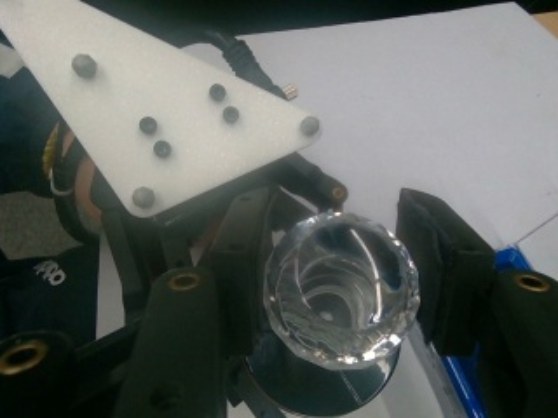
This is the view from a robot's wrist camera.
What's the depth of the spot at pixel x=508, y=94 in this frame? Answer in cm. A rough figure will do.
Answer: 36 cm or so.
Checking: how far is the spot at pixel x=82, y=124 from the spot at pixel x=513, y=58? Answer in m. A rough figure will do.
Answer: Approximately 0.45 m.
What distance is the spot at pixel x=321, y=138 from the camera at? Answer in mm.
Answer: 329 mm, roughly.
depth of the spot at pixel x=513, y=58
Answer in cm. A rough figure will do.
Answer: 39 cm or so.
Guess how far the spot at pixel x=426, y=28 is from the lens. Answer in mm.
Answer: 426 mm.
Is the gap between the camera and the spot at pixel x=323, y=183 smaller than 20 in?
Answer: yes
